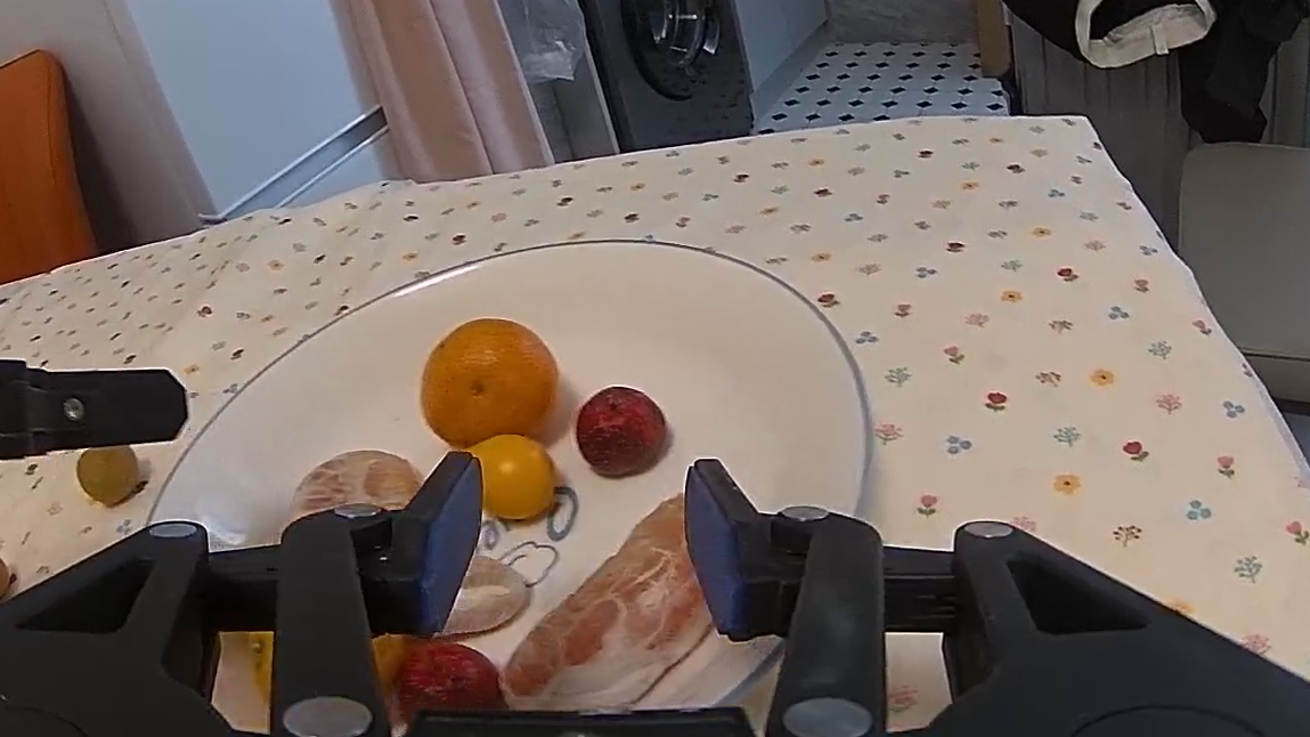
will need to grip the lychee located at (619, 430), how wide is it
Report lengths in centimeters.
2.5 cm.
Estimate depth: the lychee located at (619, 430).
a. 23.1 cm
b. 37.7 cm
a. 23.1 cm
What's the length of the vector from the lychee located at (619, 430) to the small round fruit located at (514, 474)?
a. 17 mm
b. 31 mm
b. 31 mm
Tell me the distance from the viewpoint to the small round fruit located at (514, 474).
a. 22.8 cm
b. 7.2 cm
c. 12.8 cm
a. 22.8 cm
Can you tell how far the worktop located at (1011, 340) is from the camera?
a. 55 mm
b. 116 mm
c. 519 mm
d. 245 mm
d. 245 mm
